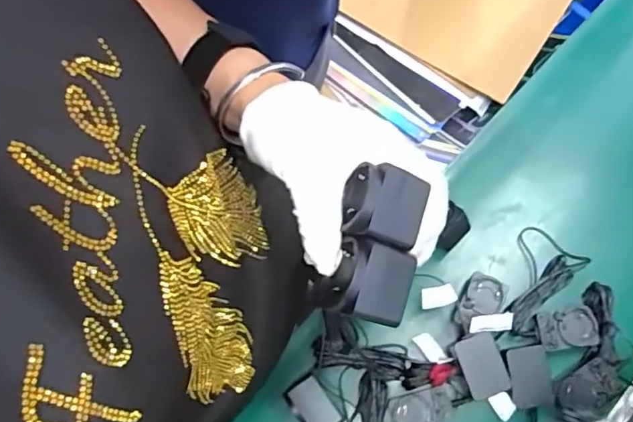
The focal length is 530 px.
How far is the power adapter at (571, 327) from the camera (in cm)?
53.8
